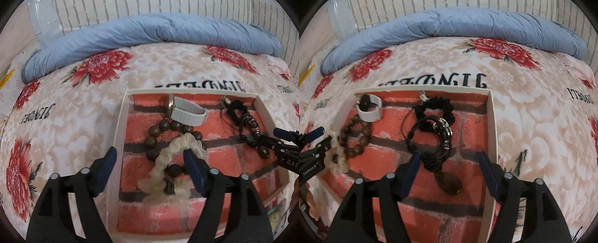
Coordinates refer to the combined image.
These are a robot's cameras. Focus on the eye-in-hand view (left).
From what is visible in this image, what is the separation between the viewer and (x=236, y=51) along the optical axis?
0.448 m

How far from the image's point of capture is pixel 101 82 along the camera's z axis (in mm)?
298

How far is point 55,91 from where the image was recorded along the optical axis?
1.034ft

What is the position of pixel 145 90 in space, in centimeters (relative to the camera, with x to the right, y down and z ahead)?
(-0.7, -5.4, 21.8)

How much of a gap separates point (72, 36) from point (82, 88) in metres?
0.445

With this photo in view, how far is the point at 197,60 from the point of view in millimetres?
342

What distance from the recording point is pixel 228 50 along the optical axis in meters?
0.433

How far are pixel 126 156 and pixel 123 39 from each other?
495 millimetres

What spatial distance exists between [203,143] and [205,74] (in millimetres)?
219

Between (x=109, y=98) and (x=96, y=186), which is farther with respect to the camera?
(x=109, y=98)

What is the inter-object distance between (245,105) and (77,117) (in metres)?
0.383

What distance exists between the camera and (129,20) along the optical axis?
39.8cm

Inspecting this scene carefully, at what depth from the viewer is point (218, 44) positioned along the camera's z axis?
44.2 cm

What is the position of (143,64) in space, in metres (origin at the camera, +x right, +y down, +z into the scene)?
(-0.018, -0.174, 0.340)

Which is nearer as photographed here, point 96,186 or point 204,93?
point 96,186

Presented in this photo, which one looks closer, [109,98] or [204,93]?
[204,93]

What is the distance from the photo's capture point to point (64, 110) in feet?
0.806
